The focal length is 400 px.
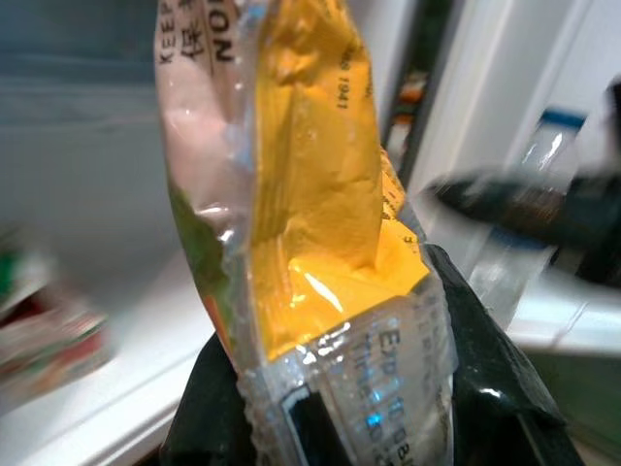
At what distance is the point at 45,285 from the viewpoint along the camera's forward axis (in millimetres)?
267

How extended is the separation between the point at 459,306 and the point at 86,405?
0.979 feet

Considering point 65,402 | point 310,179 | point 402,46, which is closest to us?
point 310,179

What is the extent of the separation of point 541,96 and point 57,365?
0.402 metres

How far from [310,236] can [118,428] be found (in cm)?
28.3

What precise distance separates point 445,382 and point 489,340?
0.011 m

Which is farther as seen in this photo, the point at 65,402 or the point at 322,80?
the point at 65,402

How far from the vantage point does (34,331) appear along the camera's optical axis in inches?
10.36

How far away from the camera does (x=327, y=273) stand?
5.8 centimetres

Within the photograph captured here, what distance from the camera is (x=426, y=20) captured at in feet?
1.089

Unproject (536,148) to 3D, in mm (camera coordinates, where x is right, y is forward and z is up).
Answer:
(174, 303, 69)

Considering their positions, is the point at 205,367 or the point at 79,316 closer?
the point at 205,367

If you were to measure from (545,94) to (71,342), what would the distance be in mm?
386

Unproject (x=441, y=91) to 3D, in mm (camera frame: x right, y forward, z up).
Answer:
(113, 342, 128)

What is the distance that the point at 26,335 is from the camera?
0.263m

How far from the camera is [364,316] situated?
0.055 meters

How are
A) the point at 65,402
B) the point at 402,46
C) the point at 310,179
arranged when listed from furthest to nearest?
the point at 402,46, the point at 65,402, the point at 310,179

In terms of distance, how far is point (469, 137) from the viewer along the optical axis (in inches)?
13.29

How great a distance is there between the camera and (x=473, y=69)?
1.055ft

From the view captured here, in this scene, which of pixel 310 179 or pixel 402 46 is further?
pixel 402 46

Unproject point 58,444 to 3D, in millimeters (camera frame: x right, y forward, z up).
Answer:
(-163, 254, -133)

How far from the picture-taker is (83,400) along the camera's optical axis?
0.279m
